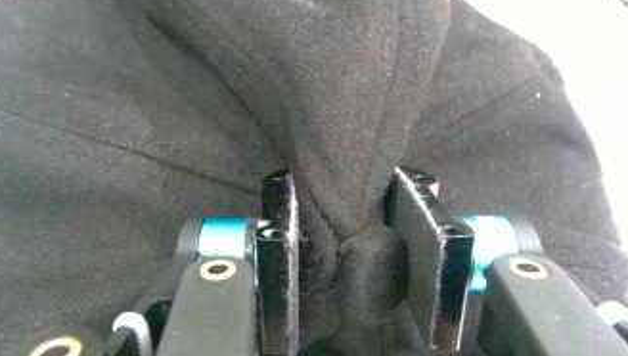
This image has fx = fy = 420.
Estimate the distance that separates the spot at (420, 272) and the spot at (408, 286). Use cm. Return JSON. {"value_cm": 1.1}
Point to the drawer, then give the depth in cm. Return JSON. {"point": null, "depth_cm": null}
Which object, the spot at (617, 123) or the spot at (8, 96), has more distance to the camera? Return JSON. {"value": "spot at (617, 123)"}
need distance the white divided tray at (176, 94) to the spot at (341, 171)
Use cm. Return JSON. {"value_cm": null}
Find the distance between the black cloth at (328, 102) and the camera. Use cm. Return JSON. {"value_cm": 11.2}
